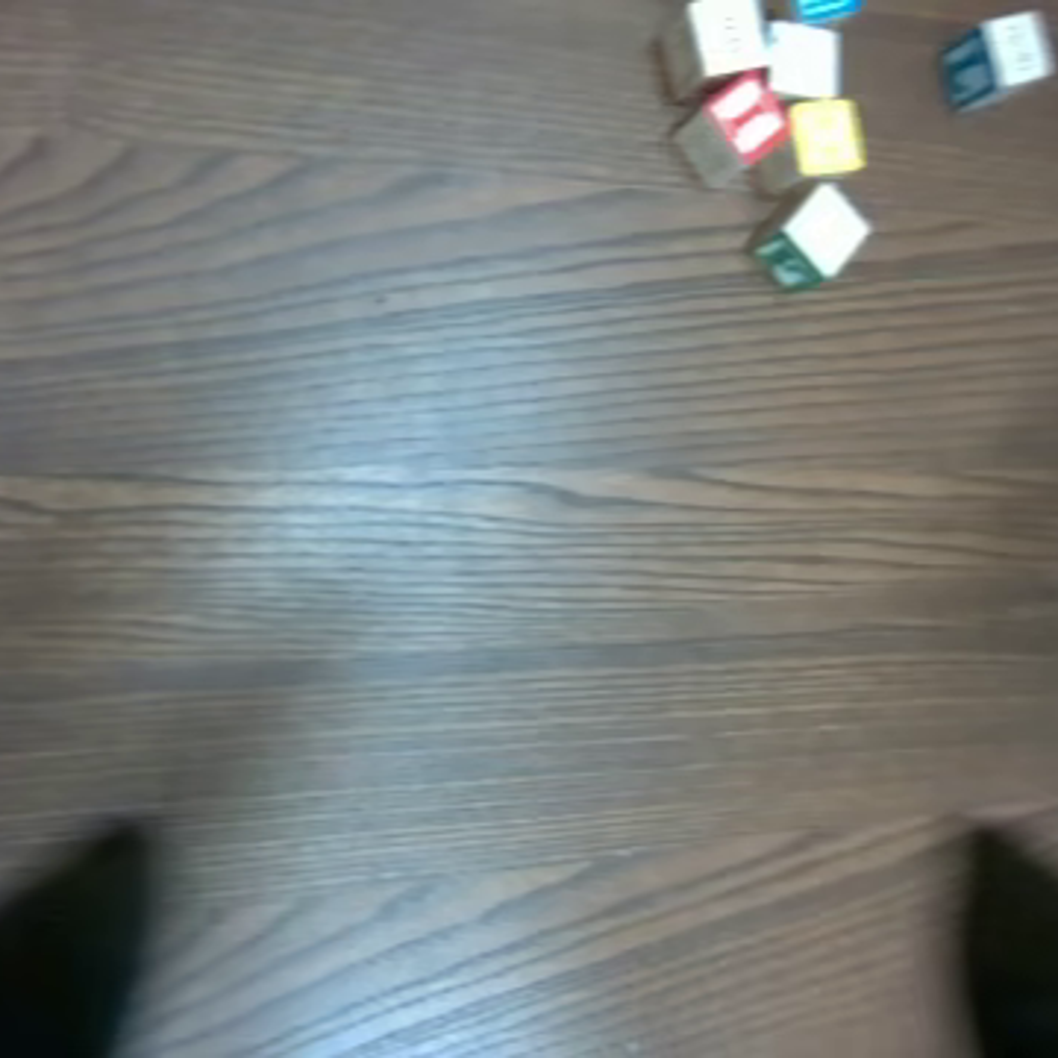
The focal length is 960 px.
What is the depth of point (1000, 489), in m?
0.461
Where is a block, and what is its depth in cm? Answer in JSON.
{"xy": [815, 233], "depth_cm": 39.6}
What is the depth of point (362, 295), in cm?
37.0
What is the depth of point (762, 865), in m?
0.421
